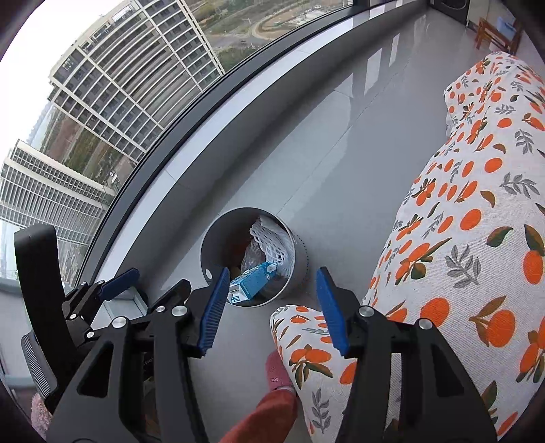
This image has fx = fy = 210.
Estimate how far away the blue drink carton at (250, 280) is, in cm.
51.6
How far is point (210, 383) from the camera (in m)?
0.603
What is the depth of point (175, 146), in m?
0.664
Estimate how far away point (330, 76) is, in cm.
82.1
